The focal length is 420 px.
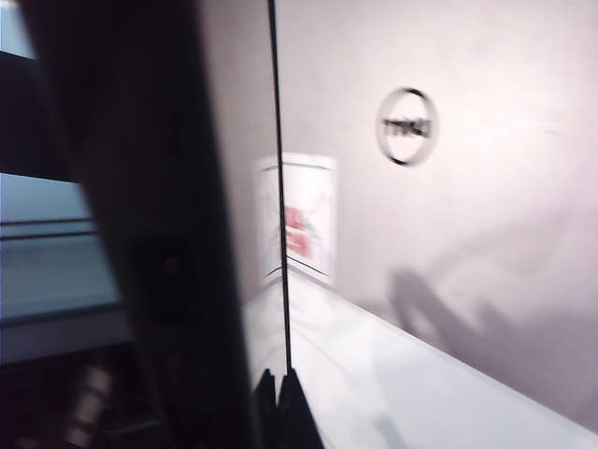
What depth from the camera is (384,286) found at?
0.26 m

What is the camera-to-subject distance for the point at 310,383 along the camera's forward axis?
376 mm

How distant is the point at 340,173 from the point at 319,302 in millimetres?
123

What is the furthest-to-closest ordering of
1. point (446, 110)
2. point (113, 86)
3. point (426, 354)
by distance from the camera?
1. point (426, 354)
2. point (446, 110)
3. point (113, 86)

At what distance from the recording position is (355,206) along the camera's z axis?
0.27 metres

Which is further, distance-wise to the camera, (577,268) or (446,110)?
(446,110)

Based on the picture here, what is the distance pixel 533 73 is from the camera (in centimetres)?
16.9

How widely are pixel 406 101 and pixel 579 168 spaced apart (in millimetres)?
95

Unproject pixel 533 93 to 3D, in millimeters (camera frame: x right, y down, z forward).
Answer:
(91, -52, 170)

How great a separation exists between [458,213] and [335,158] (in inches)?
4.06

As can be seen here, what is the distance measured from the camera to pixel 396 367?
0.915 feet

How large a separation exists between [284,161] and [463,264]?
182mm

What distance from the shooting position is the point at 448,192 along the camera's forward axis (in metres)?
0.21

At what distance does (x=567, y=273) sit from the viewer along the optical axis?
165 mm

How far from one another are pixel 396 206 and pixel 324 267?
8.9cm

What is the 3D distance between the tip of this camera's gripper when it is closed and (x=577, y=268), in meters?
0.13

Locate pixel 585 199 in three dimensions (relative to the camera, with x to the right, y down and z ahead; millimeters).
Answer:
(103, -9, 157)

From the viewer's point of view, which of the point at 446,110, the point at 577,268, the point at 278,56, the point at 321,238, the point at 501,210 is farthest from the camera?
the point at 278,56

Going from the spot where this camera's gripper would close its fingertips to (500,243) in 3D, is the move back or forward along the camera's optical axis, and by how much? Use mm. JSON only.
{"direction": "forward", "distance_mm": 92}

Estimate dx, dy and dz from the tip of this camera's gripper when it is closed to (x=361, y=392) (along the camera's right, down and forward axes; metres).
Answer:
(0.051, 0.087, 0.217)

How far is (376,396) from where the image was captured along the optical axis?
29.9cm

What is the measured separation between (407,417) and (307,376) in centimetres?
12.3

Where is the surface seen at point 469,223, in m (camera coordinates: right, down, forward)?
(0.078, 0.000, 0.200)

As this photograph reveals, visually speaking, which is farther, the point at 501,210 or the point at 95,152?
the point at 501,210

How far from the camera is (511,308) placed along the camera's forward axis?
0.610ft

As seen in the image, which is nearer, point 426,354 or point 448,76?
point 448,76

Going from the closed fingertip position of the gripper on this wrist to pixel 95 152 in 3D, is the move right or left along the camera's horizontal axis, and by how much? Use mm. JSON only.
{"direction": "left", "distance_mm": 17}
